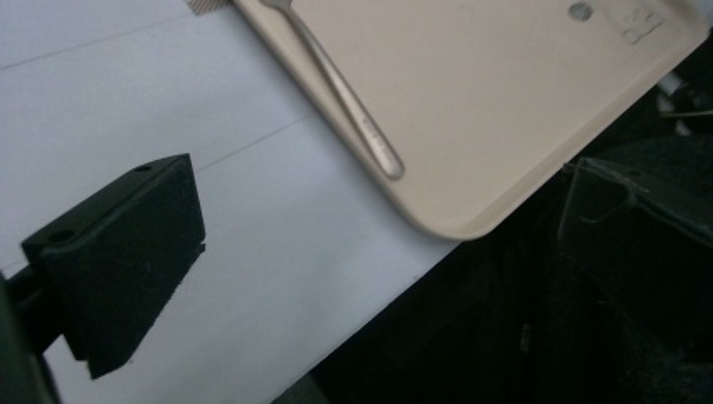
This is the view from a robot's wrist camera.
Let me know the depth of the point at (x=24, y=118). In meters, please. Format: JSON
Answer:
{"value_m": 0.166}
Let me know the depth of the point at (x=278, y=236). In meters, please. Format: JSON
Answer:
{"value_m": 0.176}
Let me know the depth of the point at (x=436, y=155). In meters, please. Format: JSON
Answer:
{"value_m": 0.214}
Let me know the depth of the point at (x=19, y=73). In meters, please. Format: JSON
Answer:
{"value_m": 0.174}
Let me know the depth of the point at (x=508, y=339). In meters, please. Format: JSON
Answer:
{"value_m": 0.254}
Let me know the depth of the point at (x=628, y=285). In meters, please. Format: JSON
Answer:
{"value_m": 0.071}
